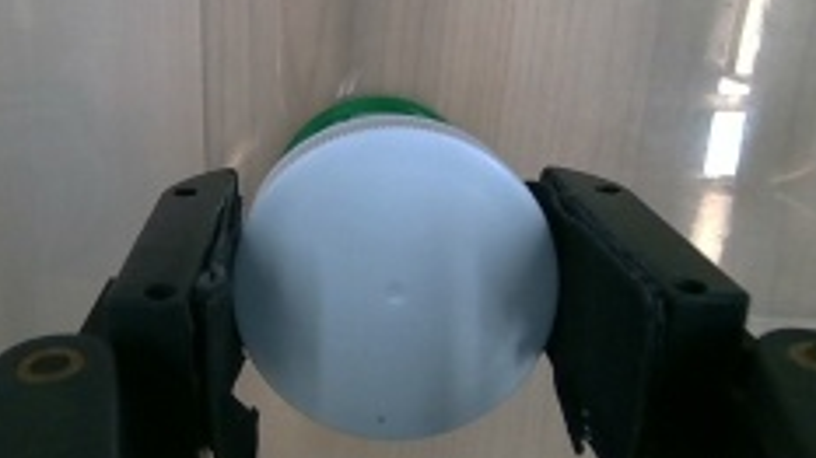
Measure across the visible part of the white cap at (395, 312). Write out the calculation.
Actual size ≈ 3.9 cm
Edges: (395, 117), (395, 438)
Apparent size = 438 − 117 = 321 px
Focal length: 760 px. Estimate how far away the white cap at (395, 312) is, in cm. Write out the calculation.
Distance = focal length × actual size ÷ apparent size = 760 × 3.9 ÷ 321 = 9.2 cm
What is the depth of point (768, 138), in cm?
14.1
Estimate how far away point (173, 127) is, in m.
0.15
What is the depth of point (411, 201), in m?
0.09
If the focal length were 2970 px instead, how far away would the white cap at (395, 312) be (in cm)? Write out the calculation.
Distance = focal length × actual size ÷ apparent size = 2970 × 3.9 ÷ 321 = 36.1 cm
